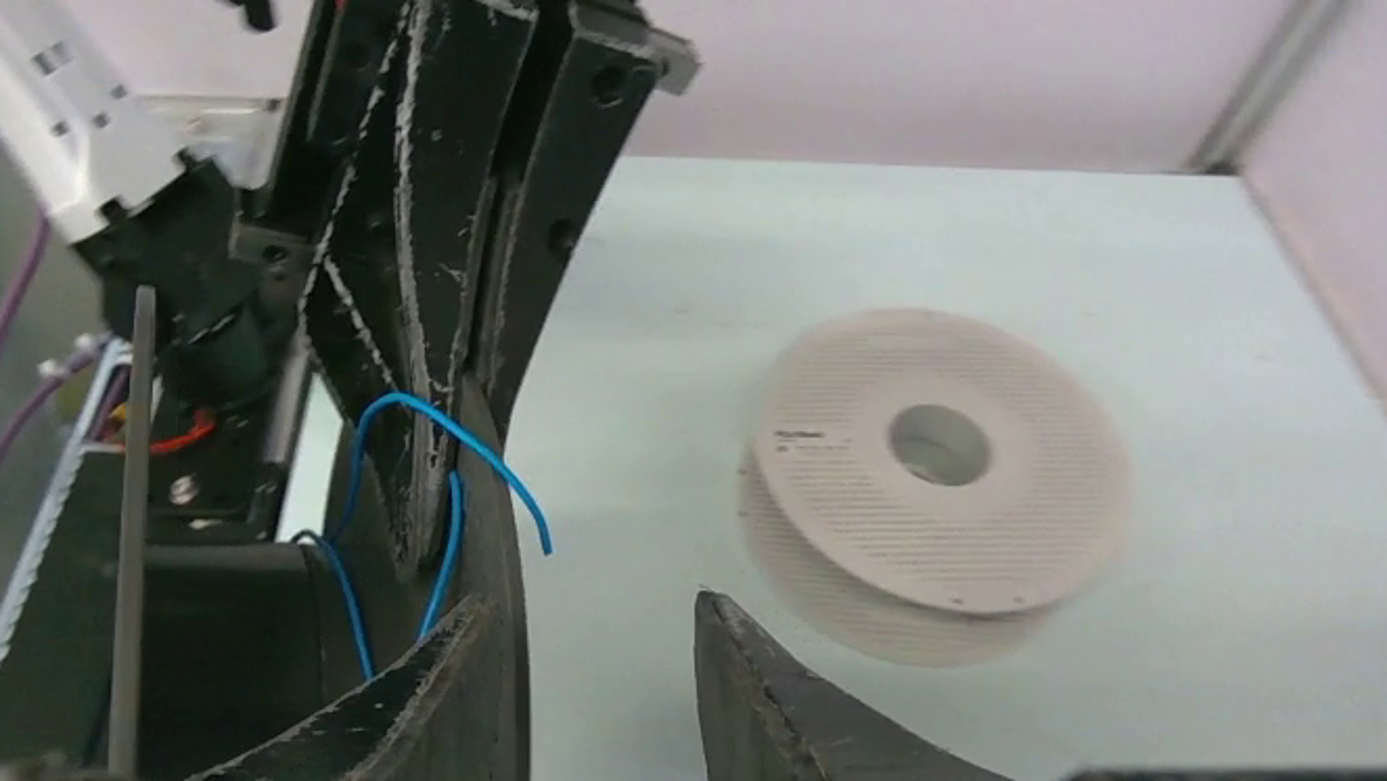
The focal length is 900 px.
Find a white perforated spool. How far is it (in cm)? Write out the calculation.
Pixel: (984, 545)
Opposite edges: (760, 416), (1128, 508)
Apparent span = √((1128 - 760)² + (508 - 416)²) = 379 px
True span ≈ 19.2 cm
Depth = focal length · true span / apparent span = 900 · 19.2 / 379 = 45.6 cm
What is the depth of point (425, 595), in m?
0.195
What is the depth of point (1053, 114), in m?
0.751
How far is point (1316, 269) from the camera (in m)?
0.668
